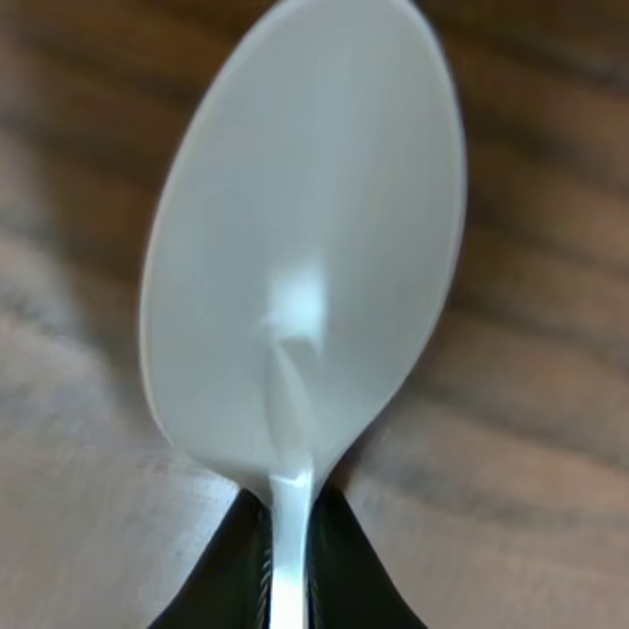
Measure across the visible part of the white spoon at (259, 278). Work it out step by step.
Real size: about 3.9 cm
Endpoints: (152, 232), (421, 349)
Size in the image = sqrt((421 - 152)^2 + (349 - 232)^2) = 293 px
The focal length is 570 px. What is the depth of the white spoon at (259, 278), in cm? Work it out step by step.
Depth = focal length * real size / size in the image = 570 * 3.9 / 293 = 7.6 cm
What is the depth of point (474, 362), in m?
0.08
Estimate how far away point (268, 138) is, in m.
0.06
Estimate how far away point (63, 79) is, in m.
0.06
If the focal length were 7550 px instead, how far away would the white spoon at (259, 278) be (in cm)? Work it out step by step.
Depth = focal length * real size / size in the image = 7550 * 3.9 / 293 = 100.5 cm
